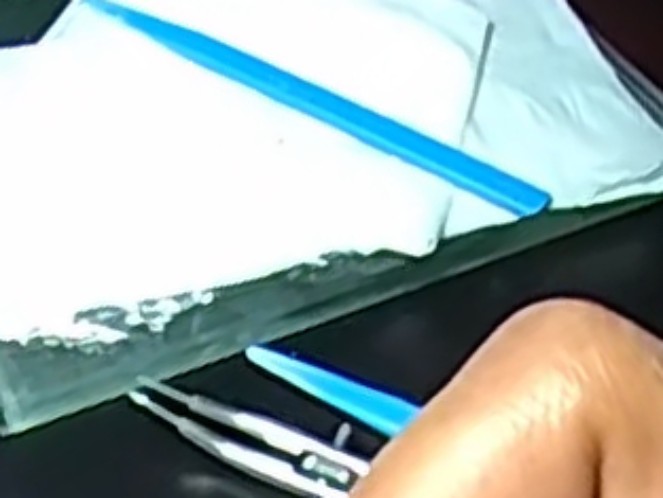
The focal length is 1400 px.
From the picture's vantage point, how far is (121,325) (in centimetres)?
30.7

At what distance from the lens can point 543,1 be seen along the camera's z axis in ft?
1.298

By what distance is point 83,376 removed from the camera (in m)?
0.302

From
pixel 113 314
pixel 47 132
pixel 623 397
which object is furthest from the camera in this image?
pixel 47 132

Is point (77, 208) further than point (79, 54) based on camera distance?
No

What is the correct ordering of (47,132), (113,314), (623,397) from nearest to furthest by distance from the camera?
(623,397) < (113,314) < (47,132)

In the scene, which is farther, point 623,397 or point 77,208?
point 77,208

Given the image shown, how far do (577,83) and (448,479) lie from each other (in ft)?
0.865

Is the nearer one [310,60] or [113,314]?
[113,314]

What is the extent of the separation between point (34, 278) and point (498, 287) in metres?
0.115

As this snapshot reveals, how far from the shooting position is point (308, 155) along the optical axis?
1.125ft

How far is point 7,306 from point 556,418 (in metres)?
0.202

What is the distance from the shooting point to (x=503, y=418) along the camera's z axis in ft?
0.416

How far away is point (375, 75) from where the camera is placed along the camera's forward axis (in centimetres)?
36.8

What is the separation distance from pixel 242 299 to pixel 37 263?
0.154 feet

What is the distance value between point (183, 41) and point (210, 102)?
25 millimetres

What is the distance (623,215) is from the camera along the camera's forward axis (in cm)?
35.4

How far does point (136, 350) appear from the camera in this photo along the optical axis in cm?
30.5

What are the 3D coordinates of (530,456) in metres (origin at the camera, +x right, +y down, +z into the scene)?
(0.018, 0.019, 0.125)

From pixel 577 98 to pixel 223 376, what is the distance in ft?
0.417

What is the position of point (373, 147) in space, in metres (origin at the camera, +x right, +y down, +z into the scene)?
(0.010, -0.025, 0.347)

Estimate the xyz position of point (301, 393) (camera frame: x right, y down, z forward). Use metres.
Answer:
(-0.007, 0.032, 0.306)

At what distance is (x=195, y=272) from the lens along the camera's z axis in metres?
0.318
